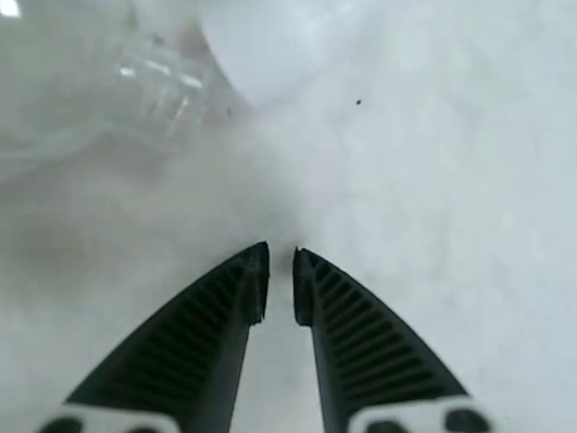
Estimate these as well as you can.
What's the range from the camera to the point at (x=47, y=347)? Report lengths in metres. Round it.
roughly 0.15 m
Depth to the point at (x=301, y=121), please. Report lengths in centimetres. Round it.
roughly 12 cm
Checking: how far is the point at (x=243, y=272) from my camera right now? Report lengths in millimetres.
roughly 120 mm
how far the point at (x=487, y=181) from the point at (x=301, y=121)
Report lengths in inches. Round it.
roughly 2 in
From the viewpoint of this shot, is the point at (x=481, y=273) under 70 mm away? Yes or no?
no
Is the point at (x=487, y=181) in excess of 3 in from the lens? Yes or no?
yes
